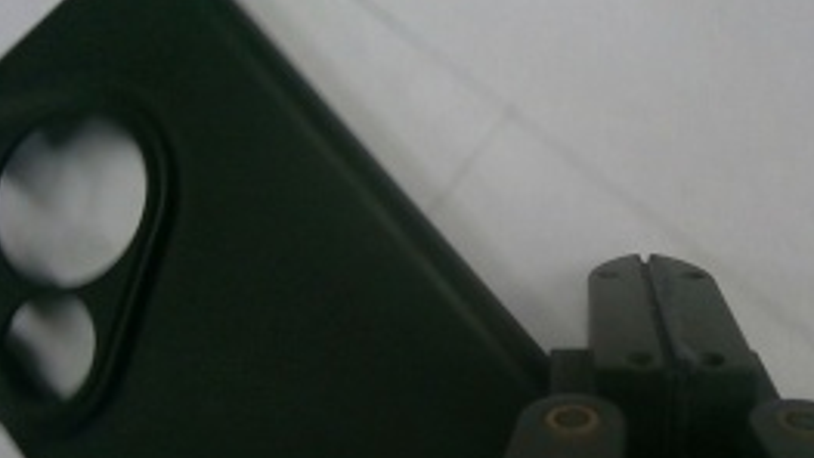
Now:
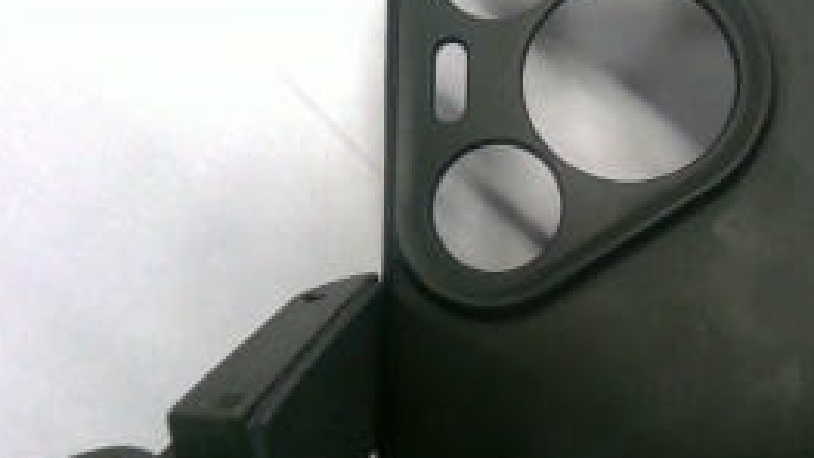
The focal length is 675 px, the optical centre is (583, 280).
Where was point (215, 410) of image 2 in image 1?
on the gripper
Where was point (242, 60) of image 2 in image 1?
out of view
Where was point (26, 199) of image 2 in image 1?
out of view
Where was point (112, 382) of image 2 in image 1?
out of view
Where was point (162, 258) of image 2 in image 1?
out of view
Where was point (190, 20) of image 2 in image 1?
out of view
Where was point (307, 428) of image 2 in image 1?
on the gripper
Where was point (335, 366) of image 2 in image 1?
on the gripper
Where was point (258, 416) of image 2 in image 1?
on the gripper
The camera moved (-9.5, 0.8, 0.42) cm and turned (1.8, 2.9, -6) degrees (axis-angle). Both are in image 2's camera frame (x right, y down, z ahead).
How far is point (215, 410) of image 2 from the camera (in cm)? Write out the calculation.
In image 1: it moves with the camera, so can't triangulate
Estimated depth ≈ 5.8 cm
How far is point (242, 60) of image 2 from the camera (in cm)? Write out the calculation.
In image 1: out of view, so can't triangulate
Estimated depth ≈ 12.4 cm
